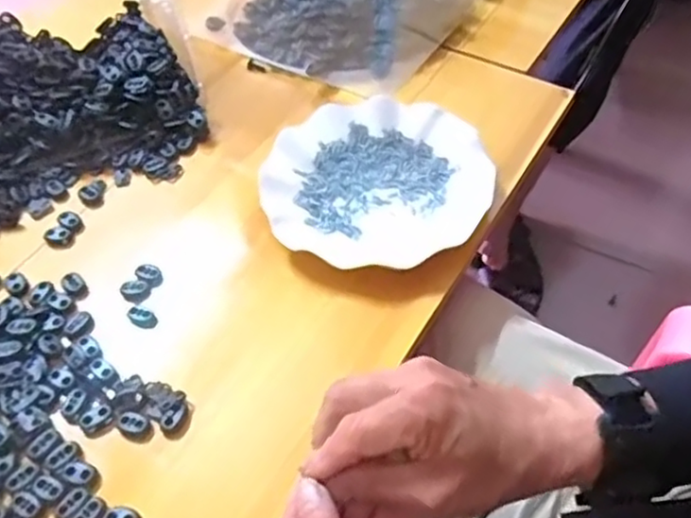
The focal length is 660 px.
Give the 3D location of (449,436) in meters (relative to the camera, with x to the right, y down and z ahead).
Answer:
(0.051, 0.086, 0.326)

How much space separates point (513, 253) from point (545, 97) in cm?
47.0

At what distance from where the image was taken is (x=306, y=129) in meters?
0.582

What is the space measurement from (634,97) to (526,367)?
3.470 feet

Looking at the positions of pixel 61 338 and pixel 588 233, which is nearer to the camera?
pixel 61 338

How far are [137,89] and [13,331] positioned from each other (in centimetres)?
23.8

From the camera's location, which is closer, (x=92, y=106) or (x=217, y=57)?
(x=92, y=106)

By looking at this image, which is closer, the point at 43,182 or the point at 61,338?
the point at 61,338

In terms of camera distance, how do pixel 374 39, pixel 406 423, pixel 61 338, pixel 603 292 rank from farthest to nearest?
pixel 603 292
pixel 374 39
pixel 61 338
pixel 406 423

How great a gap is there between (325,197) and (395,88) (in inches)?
6.54

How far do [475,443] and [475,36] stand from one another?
495mm

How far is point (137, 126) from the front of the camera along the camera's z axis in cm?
59.4

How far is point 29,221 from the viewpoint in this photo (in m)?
0.562

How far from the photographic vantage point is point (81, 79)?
0.601 meters

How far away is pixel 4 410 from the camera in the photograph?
44.7cm

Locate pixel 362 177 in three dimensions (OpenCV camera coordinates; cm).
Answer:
(1.5, -6.9, 55.5)

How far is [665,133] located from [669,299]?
0.395 meters

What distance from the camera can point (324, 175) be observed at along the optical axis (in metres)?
0.556

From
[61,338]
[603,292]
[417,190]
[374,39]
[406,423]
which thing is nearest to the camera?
[406,423]

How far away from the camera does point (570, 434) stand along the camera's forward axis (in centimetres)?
34.5

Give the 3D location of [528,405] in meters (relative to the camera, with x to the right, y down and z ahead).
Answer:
(0.100, 0.079, 0.358)

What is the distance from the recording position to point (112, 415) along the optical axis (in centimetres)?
43.9

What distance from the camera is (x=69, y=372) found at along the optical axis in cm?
46.2
